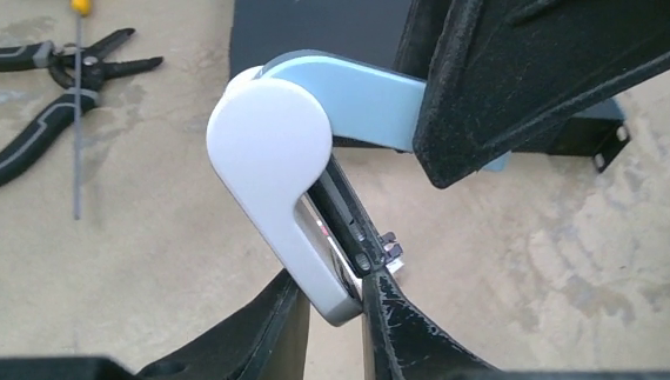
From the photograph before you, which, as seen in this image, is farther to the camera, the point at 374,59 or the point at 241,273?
the point at 374,59

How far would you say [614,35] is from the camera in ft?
0.327

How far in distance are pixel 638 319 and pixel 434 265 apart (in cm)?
13.8

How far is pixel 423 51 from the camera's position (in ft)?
0.409

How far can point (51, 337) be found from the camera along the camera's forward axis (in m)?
0.264

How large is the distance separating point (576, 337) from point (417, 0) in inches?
10.18

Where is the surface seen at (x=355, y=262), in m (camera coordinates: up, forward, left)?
(-0.018, 0.122, -0.005)

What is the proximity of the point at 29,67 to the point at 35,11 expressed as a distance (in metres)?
0.071

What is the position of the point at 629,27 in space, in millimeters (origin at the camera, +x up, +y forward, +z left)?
(33, 99, -61)

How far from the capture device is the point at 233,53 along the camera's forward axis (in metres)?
0.344

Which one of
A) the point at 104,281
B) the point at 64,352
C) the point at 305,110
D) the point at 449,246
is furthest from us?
the point at 449,246

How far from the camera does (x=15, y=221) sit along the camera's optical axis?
29.9cm

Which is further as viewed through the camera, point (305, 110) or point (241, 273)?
point (241, 273)

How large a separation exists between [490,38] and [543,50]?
0.012 meters

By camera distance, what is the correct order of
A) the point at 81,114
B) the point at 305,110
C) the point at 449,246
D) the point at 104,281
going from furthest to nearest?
the point at 81,114
the point at 449,246
the point at 104,281
the point at 305,110

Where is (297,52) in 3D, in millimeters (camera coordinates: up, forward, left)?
(29, 107, 8)

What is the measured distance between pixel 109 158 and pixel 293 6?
0.566 feet

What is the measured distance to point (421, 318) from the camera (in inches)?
3.86

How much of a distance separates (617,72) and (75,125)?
33.4 centimetres

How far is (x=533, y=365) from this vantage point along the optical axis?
0.942ft

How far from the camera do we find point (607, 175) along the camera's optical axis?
15.25 inches

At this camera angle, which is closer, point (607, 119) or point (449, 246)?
point (449, 246)

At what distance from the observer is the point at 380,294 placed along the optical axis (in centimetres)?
11.0
